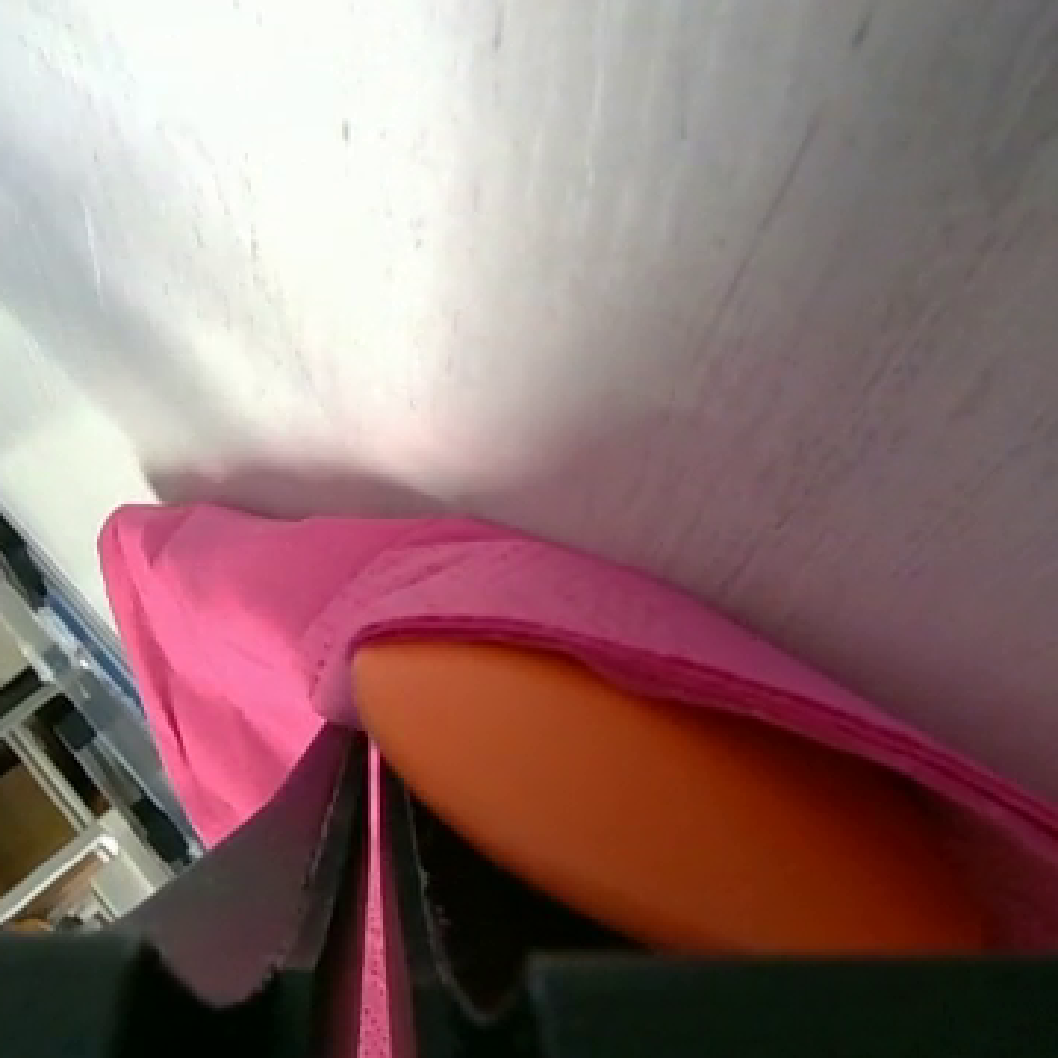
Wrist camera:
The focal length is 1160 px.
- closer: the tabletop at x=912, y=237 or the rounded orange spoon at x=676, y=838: The tabletop
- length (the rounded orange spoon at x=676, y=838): 2 inches
